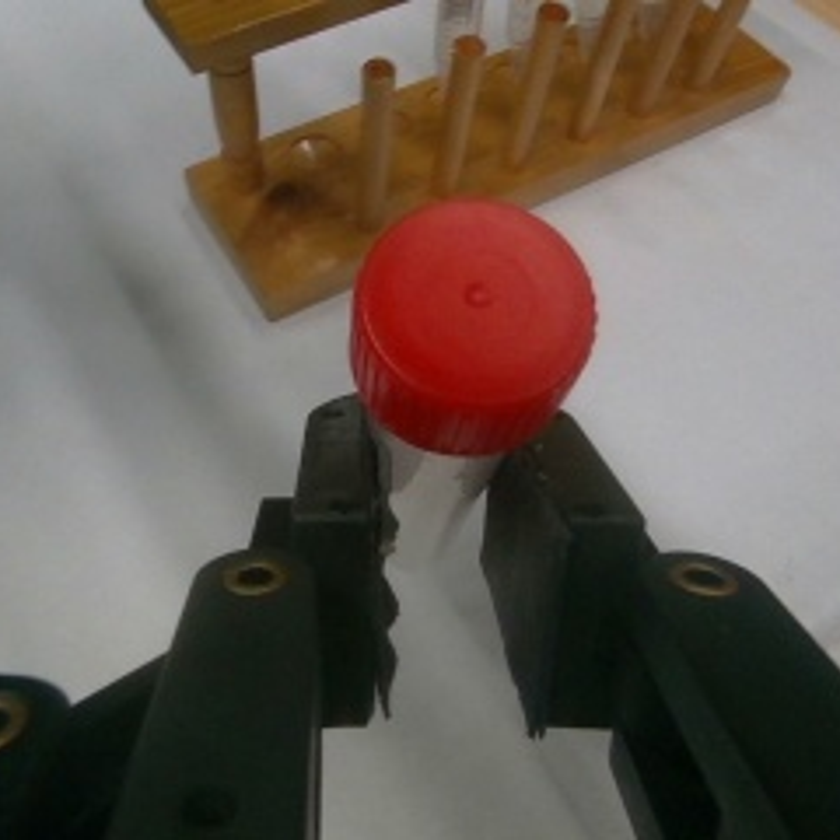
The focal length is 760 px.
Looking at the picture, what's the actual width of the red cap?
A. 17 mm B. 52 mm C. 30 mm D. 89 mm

A.

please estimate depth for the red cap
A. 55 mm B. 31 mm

A.

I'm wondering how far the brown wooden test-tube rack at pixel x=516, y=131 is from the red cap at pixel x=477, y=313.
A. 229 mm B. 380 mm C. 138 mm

A.

